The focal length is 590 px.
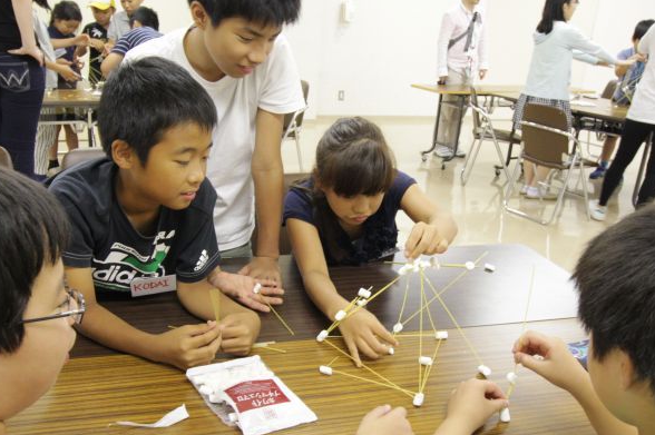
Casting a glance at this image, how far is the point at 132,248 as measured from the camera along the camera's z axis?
58.8 inches

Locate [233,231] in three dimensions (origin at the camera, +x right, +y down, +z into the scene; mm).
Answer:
(-322, 52, 1997)

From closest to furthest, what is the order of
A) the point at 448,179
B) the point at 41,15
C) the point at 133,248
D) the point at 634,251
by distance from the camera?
1. the point at 634,251
2. the point at 133,248
3. the point at 448,179
4. the point at 41,15

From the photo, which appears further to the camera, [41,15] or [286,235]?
[41,15]

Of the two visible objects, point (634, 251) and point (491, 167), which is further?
point (491, 167)

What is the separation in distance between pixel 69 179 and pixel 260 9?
670 mm

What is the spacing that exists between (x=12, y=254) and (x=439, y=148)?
7176 mm

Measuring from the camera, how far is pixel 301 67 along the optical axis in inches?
340

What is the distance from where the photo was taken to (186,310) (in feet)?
4.90

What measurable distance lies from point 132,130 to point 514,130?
534cm

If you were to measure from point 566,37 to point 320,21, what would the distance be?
3943 mm

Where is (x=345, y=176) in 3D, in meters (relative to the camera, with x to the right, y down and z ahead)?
(0.05, -0.12, 1.76)

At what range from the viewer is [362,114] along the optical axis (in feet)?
31.9

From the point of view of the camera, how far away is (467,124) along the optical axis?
9413 millimetres

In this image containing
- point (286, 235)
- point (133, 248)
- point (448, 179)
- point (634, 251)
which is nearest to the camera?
point (634, 251)

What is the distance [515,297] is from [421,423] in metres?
0.75

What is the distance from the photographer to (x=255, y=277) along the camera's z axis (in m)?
1.69

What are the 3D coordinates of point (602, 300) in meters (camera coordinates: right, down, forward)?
(0.40, 0.12, 0.85)

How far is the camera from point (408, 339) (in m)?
1.44

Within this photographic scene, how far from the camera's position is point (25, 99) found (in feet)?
10.5

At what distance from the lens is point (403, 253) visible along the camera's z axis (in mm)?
1911

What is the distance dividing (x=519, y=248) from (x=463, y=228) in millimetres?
2803

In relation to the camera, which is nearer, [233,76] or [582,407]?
[582,407]
